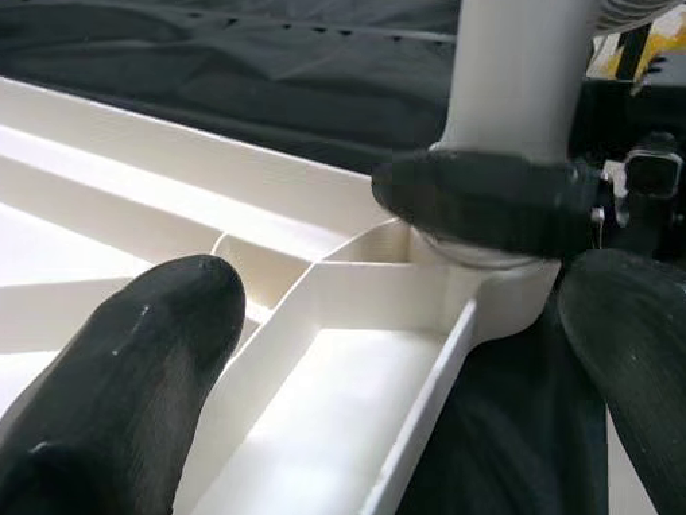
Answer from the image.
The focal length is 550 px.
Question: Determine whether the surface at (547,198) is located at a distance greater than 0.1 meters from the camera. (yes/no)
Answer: Yes

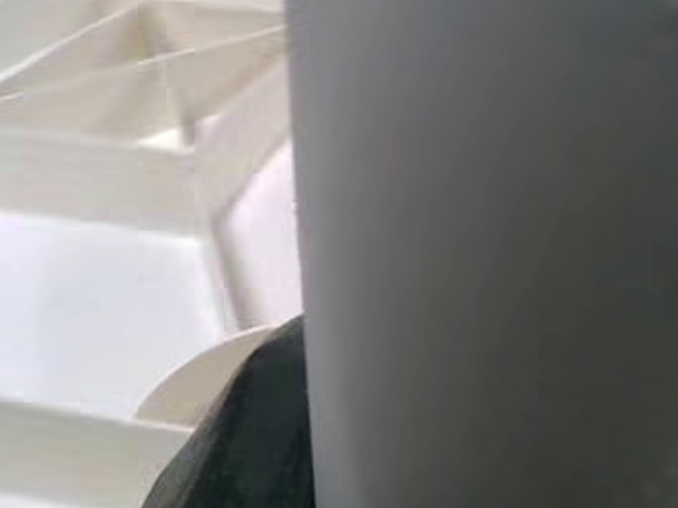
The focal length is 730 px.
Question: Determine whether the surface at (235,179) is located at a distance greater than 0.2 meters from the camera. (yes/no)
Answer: Yes

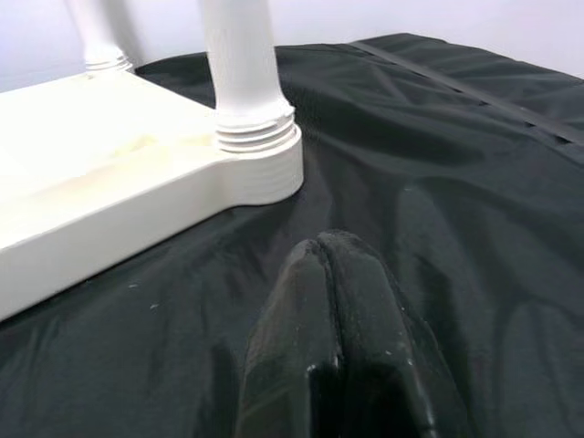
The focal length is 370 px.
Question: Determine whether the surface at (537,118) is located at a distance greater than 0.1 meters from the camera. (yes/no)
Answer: Yes

